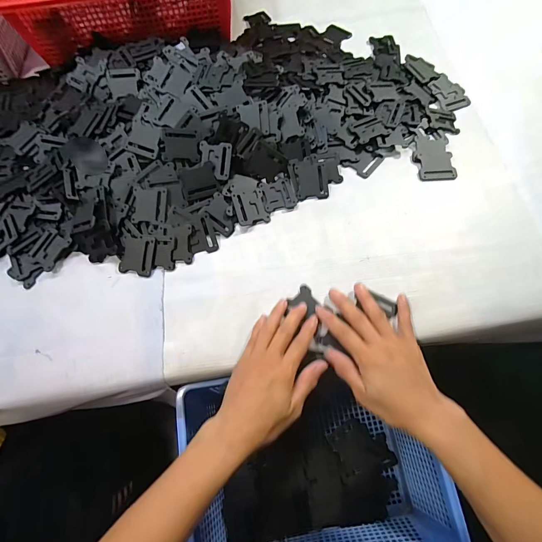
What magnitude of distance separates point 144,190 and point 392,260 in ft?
1.090

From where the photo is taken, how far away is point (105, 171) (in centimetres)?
43.2

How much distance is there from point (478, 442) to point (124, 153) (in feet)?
1.697

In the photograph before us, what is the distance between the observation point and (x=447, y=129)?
48.7 cm

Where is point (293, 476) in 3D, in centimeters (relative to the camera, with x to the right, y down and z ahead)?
(3.2, 28.7, 45.0)

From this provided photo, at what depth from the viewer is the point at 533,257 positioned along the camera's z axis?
394mm

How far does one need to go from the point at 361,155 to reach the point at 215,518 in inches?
20.92

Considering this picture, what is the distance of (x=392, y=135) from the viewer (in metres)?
0.472

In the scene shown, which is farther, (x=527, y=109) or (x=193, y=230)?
(x=527, y=109)

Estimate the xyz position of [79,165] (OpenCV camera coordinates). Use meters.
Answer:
(-0.263, -0.145, 0.442)

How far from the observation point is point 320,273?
40.0 centimetres

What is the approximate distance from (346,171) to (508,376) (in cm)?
68.0

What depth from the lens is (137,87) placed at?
48.4cm

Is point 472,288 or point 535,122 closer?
point 472,288

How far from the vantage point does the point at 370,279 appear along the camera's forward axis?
393 mm

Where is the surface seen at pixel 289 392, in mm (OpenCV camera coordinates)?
(18, 117, 311)

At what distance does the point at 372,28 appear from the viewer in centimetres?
60.5

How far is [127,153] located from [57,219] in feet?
0.431

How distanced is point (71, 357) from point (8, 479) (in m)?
0.351

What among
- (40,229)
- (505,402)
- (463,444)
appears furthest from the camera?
(505,402)

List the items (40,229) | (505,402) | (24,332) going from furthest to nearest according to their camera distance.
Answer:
1. (505,402)
2. (40,229)
3. (24,332)

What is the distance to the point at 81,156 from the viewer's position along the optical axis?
0.445 m

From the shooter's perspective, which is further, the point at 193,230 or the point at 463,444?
the point at 193,230
